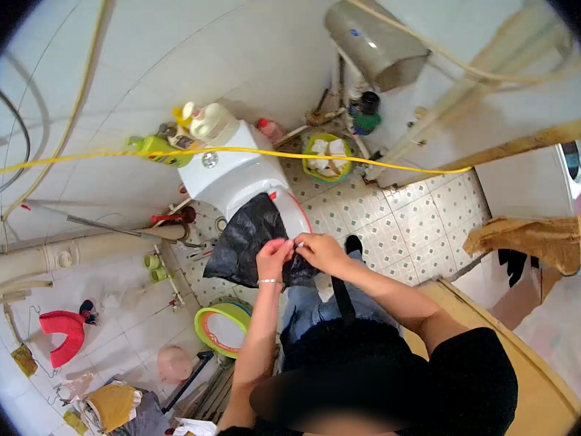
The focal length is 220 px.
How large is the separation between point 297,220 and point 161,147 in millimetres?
621

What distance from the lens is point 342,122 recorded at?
1.308 meters

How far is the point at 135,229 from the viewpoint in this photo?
3.452 feet

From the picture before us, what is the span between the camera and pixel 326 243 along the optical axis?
17.14 inches

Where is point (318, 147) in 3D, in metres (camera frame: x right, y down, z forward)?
(0.142, -0.357, 1.089)

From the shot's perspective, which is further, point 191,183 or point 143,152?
point 191,183

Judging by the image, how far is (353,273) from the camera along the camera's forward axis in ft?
1.314

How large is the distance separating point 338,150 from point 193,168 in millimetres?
685

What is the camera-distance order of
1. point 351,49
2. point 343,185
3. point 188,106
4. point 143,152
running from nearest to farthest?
point 351,49
point 188,106
point 143,152
point 343,185

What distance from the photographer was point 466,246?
3.904 ft

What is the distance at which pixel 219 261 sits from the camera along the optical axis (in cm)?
61.7

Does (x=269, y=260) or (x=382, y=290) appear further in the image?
(x=269, y=260)

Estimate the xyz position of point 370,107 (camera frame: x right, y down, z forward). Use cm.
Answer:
(28.3, -39.6, 69.0)

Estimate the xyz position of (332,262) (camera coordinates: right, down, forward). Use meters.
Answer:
(0.080, 0.085, 0.415)

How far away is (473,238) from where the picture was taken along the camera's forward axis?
46.20 inches

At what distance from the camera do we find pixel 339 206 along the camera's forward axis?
133.6 centimetres

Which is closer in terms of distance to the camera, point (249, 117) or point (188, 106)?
point (188, 106)

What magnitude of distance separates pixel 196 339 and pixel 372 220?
4.636 ft

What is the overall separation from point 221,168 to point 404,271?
1215 millimetres

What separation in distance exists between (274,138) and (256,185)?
269 mm

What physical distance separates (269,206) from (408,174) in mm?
879

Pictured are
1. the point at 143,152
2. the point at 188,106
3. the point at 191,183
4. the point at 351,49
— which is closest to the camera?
the point at 351,49

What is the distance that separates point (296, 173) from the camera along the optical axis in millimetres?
1383
